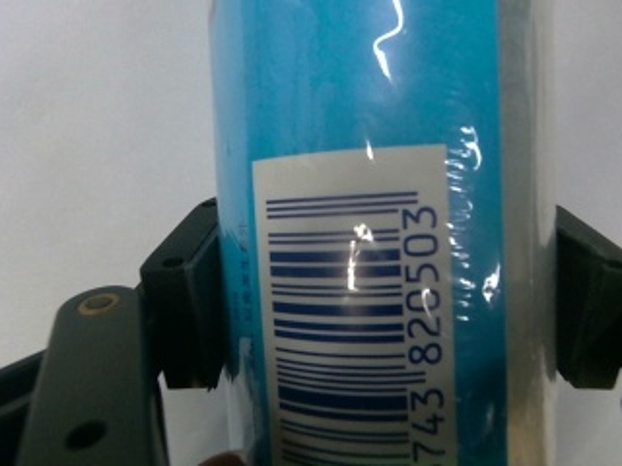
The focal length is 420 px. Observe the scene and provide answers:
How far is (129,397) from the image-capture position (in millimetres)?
57

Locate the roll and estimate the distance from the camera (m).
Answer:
(364, 195), 0.065 m

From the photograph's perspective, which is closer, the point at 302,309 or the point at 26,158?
the point at 302,309

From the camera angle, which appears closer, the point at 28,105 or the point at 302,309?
the point at 302,309

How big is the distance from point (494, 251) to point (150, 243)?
0.08m

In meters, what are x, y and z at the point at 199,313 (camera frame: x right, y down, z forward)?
(-0.020, 0.015, 0.079)

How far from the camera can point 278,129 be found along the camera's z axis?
0.07 meters

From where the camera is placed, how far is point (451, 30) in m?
0.06

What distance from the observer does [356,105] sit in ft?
0.21

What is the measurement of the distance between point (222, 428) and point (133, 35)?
9.9 cm

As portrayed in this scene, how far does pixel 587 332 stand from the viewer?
7.4 centimetres

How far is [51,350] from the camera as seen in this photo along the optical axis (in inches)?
2.57

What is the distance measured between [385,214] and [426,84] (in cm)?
2.1

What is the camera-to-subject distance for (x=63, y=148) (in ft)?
0.35

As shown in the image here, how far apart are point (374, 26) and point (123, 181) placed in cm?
7.3

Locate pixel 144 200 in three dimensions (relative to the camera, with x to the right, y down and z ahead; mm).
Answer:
(-40, -8, 107)

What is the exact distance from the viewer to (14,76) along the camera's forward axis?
0.349 ft
